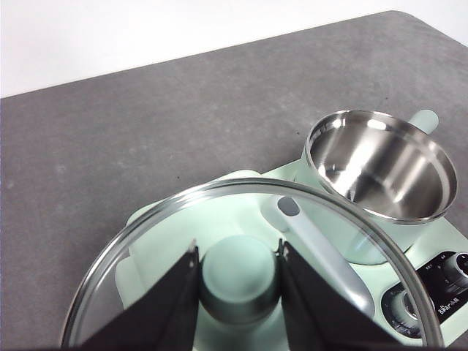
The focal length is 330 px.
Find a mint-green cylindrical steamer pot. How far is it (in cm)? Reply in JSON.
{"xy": [373, 159], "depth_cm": 42.0}
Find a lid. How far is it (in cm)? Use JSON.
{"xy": [243, 224], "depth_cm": 34.3}
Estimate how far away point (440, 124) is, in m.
0.626
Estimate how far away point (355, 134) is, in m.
0.404
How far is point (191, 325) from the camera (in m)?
0.099
